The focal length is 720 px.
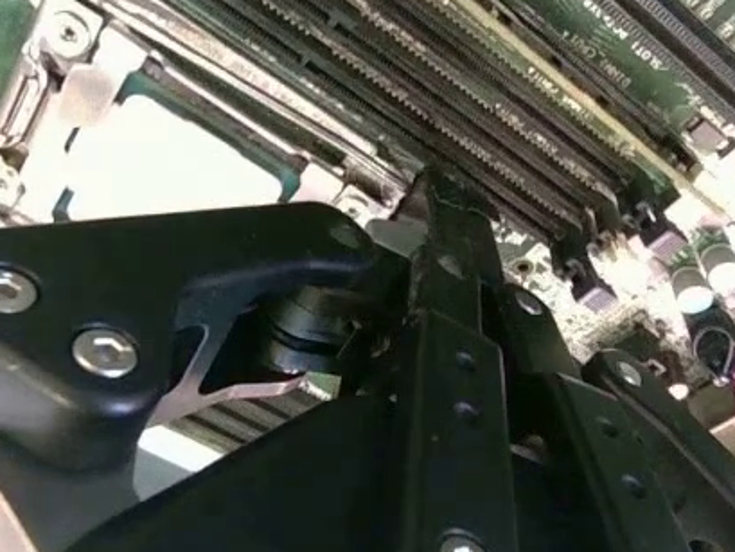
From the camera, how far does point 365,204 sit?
163mm

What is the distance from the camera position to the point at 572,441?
0.285 feet

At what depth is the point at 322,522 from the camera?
0.069m

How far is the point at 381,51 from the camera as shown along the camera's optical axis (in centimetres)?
14.2

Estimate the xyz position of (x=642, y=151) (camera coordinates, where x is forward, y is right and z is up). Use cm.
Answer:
(14.9, 5.9, 2.7)

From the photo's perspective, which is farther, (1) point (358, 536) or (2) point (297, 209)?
(2) point (297, 209)

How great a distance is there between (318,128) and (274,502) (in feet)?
0.333

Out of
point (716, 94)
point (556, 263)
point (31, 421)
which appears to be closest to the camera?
point (31, 421)

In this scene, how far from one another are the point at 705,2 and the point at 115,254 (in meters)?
0.114

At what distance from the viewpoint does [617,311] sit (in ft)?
0.597

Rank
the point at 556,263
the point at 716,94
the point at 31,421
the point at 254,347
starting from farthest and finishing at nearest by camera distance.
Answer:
1. the point at 556,263
2. the point at 716,94
3. the point at 254,347
4. the point at 31,421

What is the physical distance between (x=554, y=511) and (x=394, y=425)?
2.1 cm

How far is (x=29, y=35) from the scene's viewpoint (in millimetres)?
145

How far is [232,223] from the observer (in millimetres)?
102

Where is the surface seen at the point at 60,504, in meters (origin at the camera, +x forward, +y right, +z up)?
(0.067, -0.028, -0.021)

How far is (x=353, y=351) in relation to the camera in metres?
0.114

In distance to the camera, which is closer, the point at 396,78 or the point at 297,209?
the point at 297,209

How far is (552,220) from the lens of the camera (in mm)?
163

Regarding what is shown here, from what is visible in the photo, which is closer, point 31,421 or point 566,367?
point 31,421

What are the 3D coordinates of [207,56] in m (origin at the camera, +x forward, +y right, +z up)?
(0.146, -0.033, 0.045)

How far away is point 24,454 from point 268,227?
0.154 feet

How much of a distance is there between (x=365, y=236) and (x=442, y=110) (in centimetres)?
4.3

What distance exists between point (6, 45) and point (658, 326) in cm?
16.8
